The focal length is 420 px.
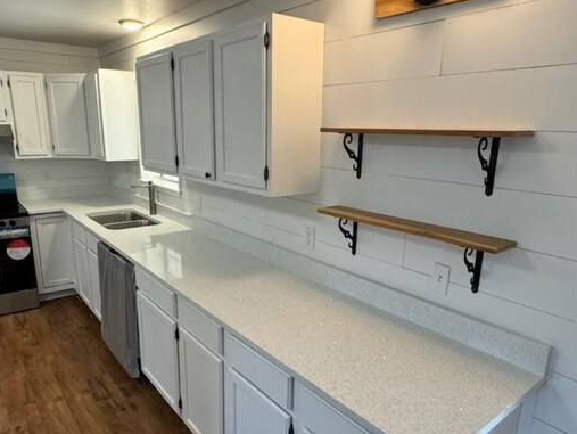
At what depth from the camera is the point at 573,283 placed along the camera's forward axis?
1.23 metres

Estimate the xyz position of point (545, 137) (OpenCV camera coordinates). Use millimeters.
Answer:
(747, -230, 1256)

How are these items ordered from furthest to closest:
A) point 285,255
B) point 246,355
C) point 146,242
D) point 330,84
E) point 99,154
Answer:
1. point 99,154
2. point 146,242
3. point 285,255
4. point 330,84
5. point 246,355

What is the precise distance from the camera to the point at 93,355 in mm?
3001

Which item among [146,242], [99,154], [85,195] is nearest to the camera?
[146,242]

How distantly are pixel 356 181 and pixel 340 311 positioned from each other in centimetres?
56

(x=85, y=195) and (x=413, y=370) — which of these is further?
(x=85, y=195)

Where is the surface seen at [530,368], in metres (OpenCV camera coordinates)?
(0.76, 0.48, 1.32)

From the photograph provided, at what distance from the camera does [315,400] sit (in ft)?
4.20

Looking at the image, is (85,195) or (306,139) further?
(85,195)

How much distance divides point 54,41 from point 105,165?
1.25m

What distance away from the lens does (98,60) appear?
4335mm

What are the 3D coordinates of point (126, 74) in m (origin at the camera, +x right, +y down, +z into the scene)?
(-1.35, -1.18, 3.53)

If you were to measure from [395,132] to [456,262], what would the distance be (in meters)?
0.51

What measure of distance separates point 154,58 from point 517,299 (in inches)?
91.3

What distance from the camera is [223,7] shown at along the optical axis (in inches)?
97.9

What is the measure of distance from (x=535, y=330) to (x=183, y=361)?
1511mm

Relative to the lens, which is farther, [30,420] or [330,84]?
[30,420]

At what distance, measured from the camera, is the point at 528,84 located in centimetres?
128

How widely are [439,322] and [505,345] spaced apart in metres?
0.24

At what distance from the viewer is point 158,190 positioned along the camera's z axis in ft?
11.7

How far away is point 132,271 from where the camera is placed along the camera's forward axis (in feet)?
8.04

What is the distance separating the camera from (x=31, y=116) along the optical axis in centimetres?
378
